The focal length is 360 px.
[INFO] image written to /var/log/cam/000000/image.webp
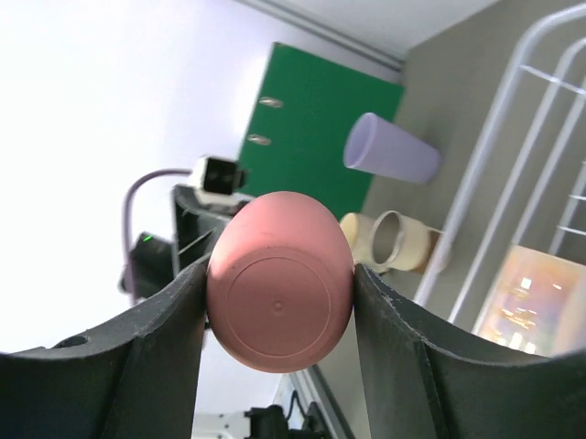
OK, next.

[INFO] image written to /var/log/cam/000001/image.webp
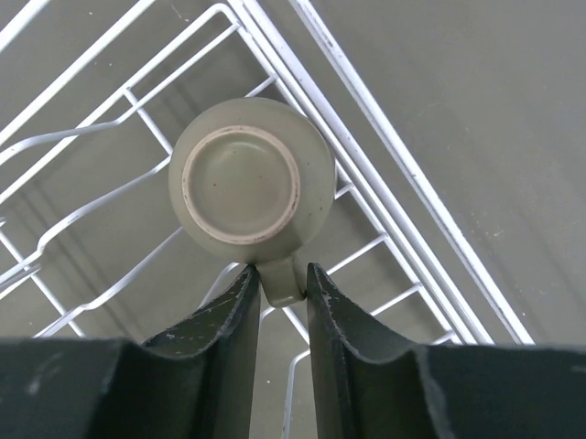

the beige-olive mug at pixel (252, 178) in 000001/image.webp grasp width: 57 mm
